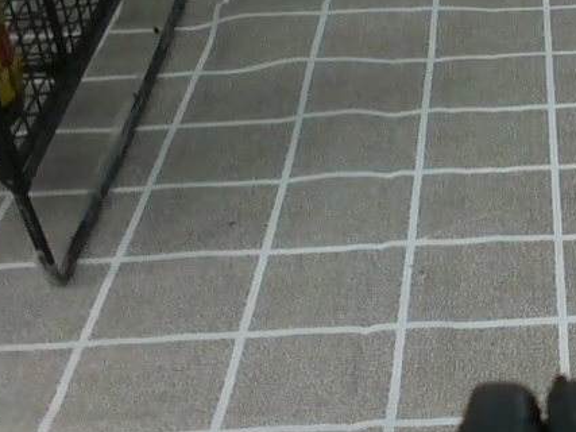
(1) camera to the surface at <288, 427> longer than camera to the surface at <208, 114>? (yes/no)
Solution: no
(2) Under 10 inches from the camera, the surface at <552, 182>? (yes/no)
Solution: no
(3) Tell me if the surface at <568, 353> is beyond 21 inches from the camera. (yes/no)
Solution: no
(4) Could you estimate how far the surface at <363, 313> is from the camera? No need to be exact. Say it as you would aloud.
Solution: fifteen inches
